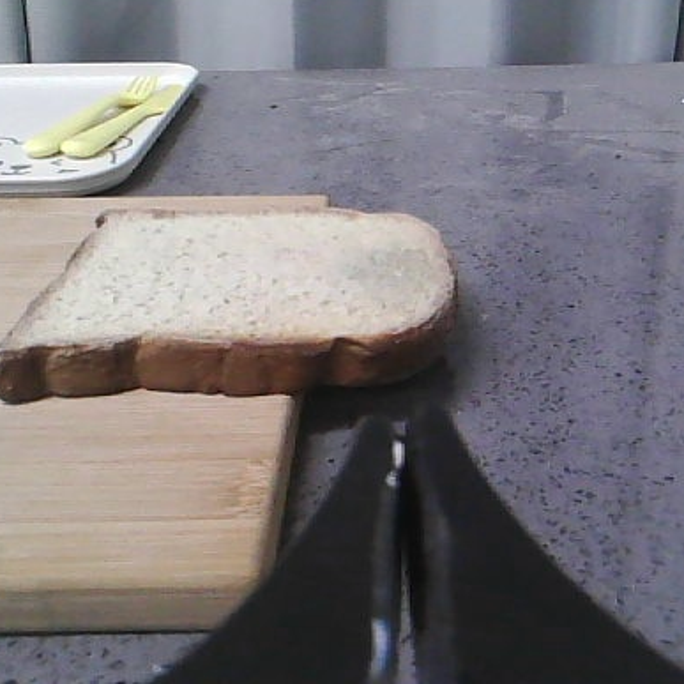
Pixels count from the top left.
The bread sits 18 centimeters from the gripper's fingertips.
